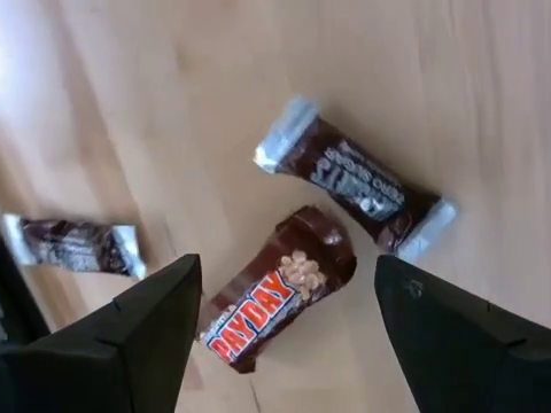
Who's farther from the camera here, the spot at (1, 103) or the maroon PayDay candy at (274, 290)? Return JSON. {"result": "spot at (1, 103)"}
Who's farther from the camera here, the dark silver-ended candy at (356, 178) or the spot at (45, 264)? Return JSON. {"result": "spot at (45, 264)"}
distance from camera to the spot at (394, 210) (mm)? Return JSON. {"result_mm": 143}
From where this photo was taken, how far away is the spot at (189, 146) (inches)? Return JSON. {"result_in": 6.4}
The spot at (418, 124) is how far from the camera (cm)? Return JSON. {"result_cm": 14.1}
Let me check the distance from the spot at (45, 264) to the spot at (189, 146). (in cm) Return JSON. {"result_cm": 11.9}
